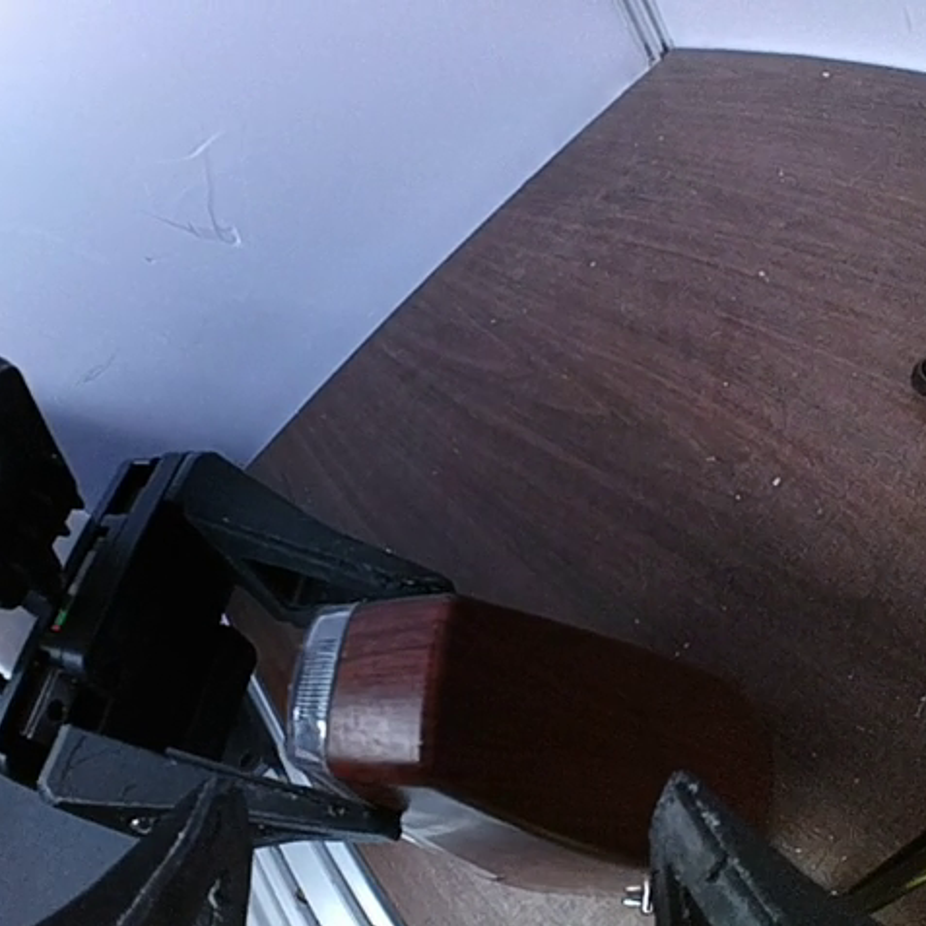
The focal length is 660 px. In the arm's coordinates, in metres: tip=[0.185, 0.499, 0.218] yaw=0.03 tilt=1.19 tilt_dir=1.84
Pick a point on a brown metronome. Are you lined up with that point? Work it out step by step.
Brown metronome: at (525, 736)
Where the gripper would land if lowered vertically: (537, 835)
Error right in the picture ~ 0.003 m
Error up in the picture ~ 0.019 m
Picture right, in the arm's axes = (cos(yaw), sin(yaw)) = (cos(0.03), sin(0.03)) = (1.000, 0.030)
Picture up, in the arm's axes = (-sin(yaw), cos(yaw)) = (-0.030, 1.000)
Move = error right * picture right + error up * picture up = 0.003 * (1.000, 0.030) + 0.019 * (-0.030, 1.000) = (0.002, 0.019) m
Goal = tip + move = (0.185, 0.499) + (0.002, 0.019) = (0.187, 0.518) m
Distance to move = sqrt(0.002**2 + 0.019**2) = 0.019 m
Lined up (within 0.02 m)? 0.019 < 0.02, so yes
